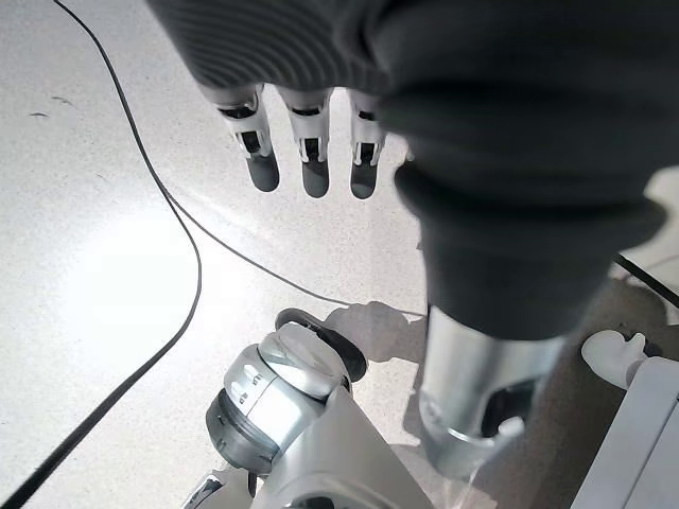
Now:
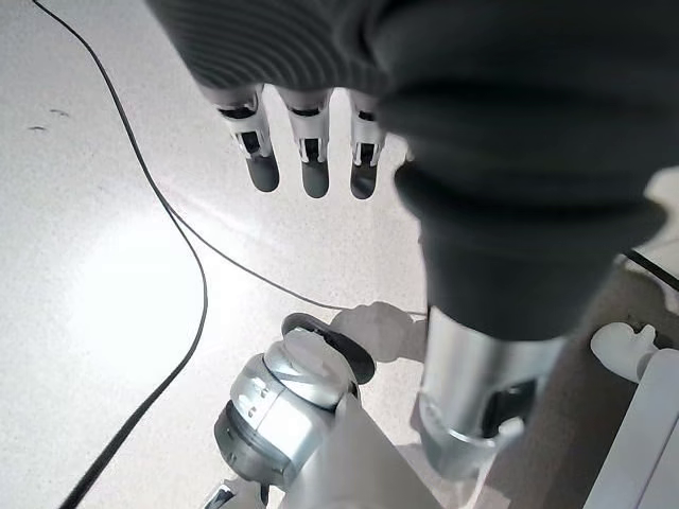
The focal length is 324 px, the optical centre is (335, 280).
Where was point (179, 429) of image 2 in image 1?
[168, 421]
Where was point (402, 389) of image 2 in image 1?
[394, 389]
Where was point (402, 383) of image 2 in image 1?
[394, 383]
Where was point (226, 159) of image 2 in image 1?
[226, 154]
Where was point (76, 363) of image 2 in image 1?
[67, 350]
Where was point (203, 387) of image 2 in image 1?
[194, 379]
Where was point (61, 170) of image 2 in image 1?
[60, 157]
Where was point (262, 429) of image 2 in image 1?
[252, 416]
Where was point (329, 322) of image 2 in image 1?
[323, 319]
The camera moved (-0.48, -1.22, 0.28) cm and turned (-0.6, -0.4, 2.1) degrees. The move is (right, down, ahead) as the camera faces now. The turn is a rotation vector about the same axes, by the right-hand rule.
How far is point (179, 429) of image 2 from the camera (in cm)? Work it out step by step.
Same point in image 1: (168, 421)
Lens distortion: small
Without the rotation = (168, 421) rotated by (0.6, 0.4, -2.1) degrees = (177, 422)
Shift in y = 422 − 429 = -7 px, too small to triangulate
Depth by eye ≈ 59.2 cm
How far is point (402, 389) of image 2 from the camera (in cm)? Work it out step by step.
Same point in image 1: (394, 389)
Lens distortion: small
Without the rotation = (394, 389) rotated by (0.6, 0.4, -2.1) degrees = (400, 383)
Shift in y = 383 − 389 = -6 px, too small to triangulate
Depth by eye ≈ 64.0 cm
